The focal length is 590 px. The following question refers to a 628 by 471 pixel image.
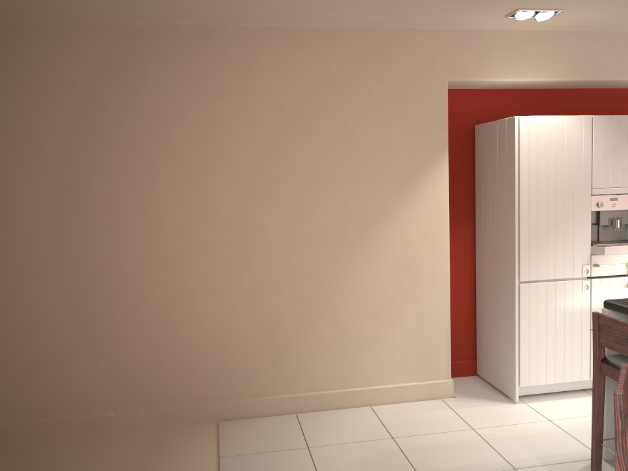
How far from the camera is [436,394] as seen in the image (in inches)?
190

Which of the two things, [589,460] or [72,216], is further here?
[72,216]

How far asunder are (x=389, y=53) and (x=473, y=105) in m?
1.06

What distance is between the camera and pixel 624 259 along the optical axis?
4.71m

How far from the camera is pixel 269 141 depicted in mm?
4450

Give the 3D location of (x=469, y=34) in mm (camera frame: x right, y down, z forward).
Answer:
(1240, -1600, 4639)

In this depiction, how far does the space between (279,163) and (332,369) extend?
5.52 ft

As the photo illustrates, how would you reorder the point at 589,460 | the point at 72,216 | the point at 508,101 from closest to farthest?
the point at 589,460
the point at 72,216
the point at 508,101

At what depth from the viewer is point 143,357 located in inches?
175

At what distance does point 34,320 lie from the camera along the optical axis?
14.0 ft

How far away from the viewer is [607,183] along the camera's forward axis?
15.2 feet

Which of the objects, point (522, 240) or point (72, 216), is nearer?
point (72, 216)

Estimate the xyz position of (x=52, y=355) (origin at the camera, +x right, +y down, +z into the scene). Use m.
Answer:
(-1.92, 0.88, 4.32)

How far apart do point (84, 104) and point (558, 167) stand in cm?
358

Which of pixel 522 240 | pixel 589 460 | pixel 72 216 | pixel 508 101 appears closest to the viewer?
pixel 589 460

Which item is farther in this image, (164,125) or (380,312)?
(380,312)

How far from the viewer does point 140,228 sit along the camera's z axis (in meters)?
4.35

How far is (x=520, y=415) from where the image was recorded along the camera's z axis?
4.45m

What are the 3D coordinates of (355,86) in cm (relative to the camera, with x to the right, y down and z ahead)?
(32, -115, 452)

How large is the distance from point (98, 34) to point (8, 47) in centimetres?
61

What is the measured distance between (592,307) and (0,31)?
488 centimetres

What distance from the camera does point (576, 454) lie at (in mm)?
3802

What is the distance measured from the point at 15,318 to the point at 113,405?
957mm
